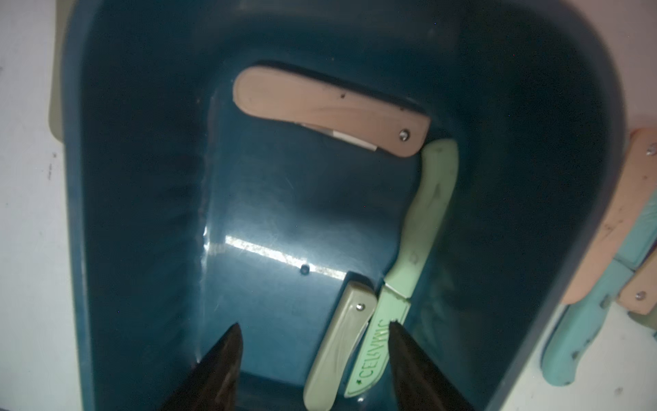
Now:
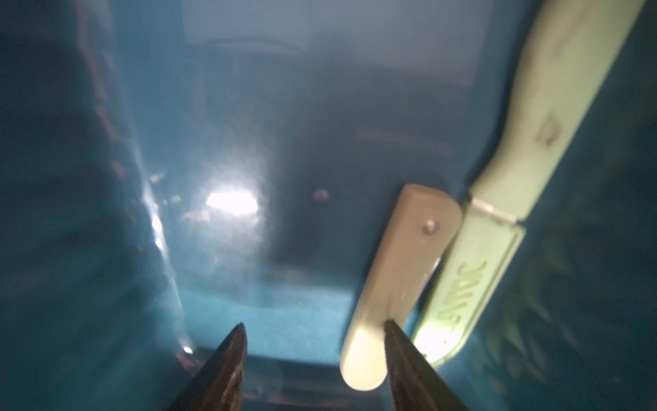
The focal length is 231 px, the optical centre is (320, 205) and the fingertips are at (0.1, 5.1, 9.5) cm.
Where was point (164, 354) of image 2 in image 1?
[183, 360]
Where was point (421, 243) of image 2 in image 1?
[356, 315]
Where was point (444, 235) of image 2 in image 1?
[368, 311]
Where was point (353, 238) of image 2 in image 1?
[320, 298]
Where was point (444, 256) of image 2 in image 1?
[369, 320]
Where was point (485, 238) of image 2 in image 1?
[391, 305]
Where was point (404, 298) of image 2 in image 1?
[346, 348]
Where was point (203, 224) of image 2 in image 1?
[232, 273]
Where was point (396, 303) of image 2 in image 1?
[341, 351]
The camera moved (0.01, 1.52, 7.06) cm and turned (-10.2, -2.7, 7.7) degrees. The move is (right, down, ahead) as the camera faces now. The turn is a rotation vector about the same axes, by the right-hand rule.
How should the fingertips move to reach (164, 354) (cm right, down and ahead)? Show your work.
Match in image 1: (183, 360)
Lens distortion: small
Without the rotation = (183, 360) rotated by (10.2, 2.7, -7.7) degrees = (226, 317)
Parallax in x = 226 − 164 = 62 px
Pixels from centre = 226 − 320 = -94 px
Depth = (focal length × move right − pixels from centre × move ahead) ÷ parallax = (231 × 0.01 − (-94) × 7.06) ÷ 62 = (2.31 − (-663.64)) ÷ 62 = 665.95 ÷ 62 = 10.7 cm
Right of the camera ≈ -7.3 cm
Down from the camera ≈ 6.5 cm
From the fingertips = (right, down, depth) − fingertips = (-7.3, 6.5, 10.7) − (0.1, 5.1, 9.5) = (-7.4, 1.4, 1.2) cm
Is that point where the fingertips would close? no
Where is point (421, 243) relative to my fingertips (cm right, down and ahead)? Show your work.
Match in image 1: (356, 315)
Lens distortion: small
Without the rotation = (356, 315) rotated by (10.2, 2.7, -7.7) degrees = (376, 263)
Parallax in x = 376 − 421 = -45 px
Pixels from centre = 376 − 320 = 56 px
Depth = (focal length × move right − pixels from centre × move ahead) ÷ parallax = (231 × 0.01 − 56 × 7.06) ÷ (-45) = (2.31 − 395.36) ÷ (-45) = -393.05 ÷ (-45) = 8.7 cm
Right of the camera = (x − centre x) × depth ÷ focal length = (421 − 320) × 8.7 ÷ 231 = 3.8 cm
Down from the camera = (y − centre y) × depth ÷ focal length = (243 − 205) × 8.7 ÷ 231 = 1.4 cm
From the fingertips = (right, down, depth) − fingertips = (3.8, 1.4, 8.7) − (0.1, 5.1, 9.5) = (3.7, -3.7, -0.8) cm
Is that point where the fingertips would close? no
